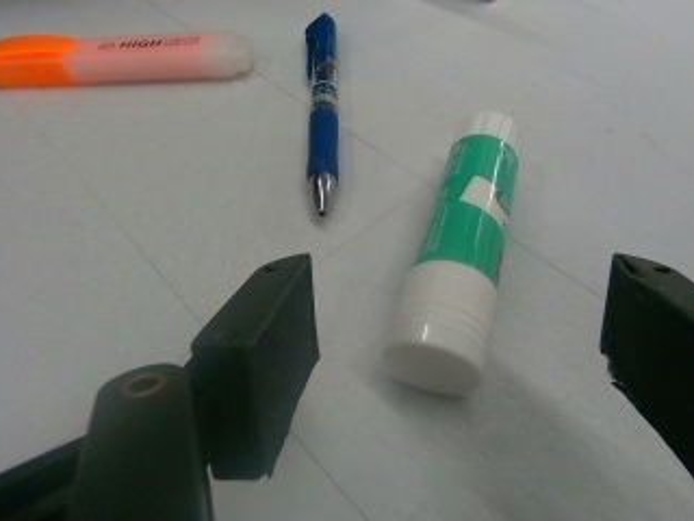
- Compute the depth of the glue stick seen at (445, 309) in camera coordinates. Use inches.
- ~4.5 inches.
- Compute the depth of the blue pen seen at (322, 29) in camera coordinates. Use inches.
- ~9.2 inches.
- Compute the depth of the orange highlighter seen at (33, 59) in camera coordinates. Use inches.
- ~8.3 inches.
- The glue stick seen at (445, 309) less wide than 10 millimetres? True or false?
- False.
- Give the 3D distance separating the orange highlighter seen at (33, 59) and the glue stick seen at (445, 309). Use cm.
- ~22.8 centimetres.
